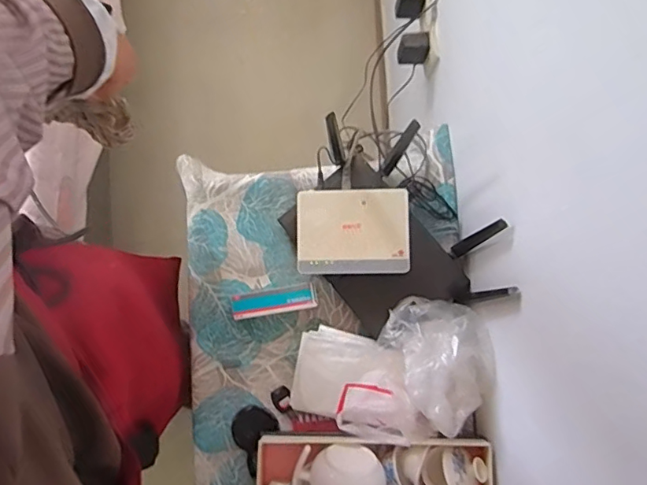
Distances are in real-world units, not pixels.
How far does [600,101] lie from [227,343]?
1388 mm

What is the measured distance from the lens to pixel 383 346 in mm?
651

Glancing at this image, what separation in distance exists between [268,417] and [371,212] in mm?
300

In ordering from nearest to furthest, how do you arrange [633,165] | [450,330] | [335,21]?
1. [450,330]
2. [633,165]
3. [335,21]

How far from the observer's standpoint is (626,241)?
4.114 ft

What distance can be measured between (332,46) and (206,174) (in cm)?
98.2

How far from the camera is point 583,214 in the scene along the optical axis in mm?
1337

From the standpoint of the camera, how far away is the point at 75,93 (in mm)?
424

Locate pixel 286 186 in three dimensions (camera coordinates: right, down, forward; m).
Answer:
(-0.052, -0.079, 0.726)

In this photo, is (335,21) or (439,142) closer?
(439,142)

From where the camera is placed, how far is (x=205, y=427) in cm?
67.2

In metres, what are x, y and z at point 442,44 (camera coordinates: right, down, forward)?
(0.457, -0.758, 1.972)

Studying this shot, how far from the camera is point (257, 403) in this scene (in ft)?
2.224

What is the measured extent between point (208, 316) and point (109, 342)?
27.4 cm

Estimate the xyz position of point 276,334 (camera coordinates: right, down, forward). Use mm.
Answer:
(-63, 124, 695)

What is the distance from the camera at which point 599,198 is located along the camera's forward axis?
4.300ft

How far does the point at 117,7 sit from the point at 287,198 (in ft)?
2.449

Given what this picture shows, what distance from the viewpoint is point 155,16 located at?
1.466 meters

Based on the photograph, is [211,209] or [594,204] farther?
[594,204]

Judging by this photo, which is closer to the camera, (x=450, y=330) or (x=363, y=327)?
(x=450, y=330)

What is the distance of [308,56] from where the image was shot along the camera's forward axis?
1.559 m

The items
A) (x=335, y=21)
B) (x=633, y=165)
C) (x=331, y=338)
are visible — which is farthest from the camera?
(x=335, y=21)

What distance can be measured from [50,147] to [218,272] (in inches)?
16.90
